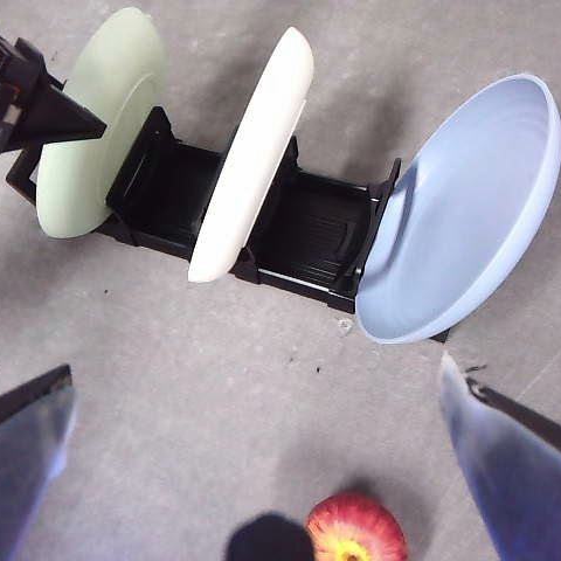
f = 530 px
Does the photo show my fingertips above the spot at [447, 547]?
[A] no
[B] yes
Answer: B
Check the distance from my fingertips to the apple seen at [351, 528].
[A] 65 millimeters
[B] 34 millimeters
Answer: A
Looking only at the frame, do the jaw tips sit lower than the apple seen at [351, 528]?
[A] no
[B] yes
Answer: A
